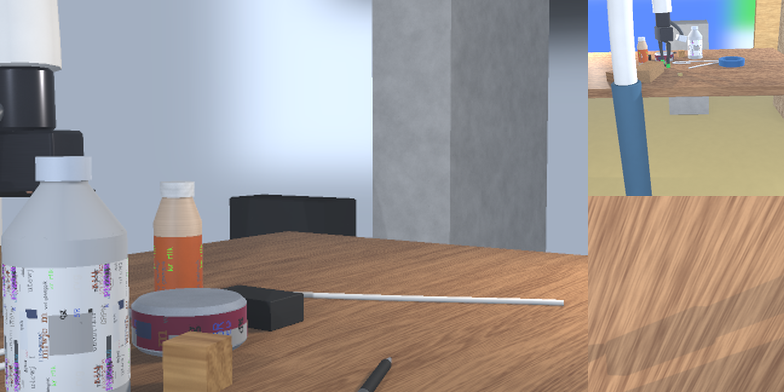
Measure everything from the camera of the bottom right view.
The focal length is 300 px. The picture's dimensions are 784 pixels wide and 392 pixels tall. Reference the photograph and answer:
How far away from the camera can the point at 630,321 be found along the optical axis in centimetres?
10.7

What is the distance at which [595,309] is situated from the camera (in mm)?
106

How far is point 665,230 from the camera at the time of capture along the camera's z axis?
0.099 m

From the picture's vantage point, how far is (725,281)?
10.3 centimetres

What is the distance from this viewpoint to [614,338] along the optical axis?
0.355ft

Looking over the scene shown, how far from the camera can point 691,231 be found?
0.099m
